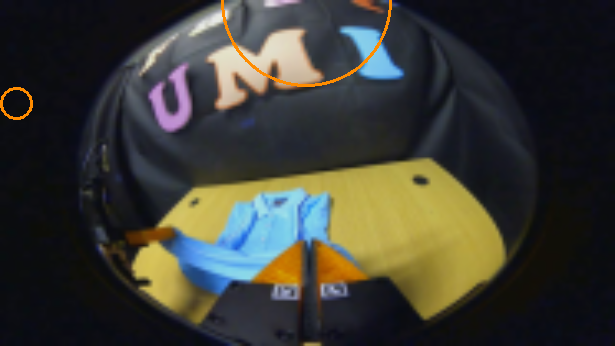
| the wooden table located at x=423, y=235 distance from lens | 23 centimeters |
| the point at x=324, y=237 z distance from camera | 29 centimeters |
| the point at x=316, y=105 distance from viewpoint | 40 centimeters |
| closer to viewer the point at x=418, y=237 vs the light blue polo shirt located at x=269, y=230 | the point at x=418, y=237 |
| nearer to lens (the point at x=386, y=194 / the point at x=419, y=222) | the point at x=419, y=222 |
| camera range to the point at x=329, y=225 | 33 centimeters |
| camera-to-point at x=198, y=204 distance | 49 centimeters |
